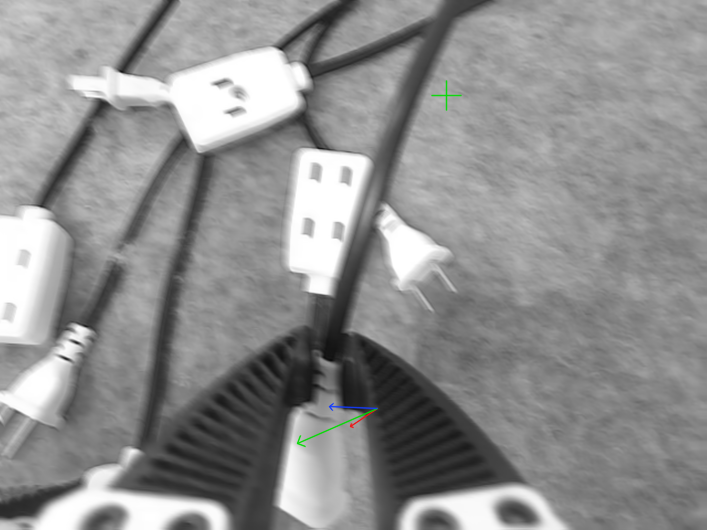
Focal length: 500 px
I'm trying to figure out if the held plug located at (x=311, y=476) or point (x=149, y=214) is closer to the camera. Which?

the held plug located at (x=311, y=476)

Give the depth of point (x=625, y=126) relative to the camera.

~8.8 in

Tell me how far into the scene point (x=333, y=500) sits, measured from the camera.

~5.4 in

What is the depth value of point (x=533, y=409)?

~7.7 in

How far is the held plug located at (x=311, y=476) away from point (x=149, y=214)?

~5.6 in

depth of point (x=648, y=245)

~8.3 in

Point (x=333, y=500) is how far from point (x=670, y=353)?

~5.8 in

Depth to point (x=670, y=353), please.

~7.8 in

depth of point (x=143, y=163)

~9.0 in

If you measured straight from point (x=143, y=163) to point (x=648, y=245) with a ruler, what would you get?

~8.8 in

